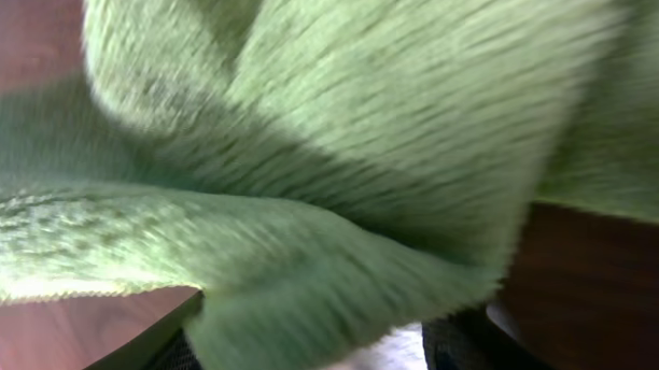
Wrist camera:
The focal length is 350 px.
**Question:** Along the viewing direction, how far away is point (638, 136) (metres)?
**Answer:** The camera is 0.071 metres from point (638, 136).

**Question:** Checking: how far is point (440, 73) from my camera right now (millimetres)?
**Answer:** Close to 82 millimetres.

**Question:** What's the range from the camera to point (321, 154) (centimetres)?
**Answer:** About 9.9 centimetres.

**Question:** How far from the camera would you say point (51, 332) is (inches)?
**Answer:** Around 13.3 inches.

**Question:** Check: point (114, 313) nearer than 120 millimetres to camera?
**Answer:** No.

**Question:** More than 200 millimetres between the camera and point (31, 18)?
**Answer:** Yes.

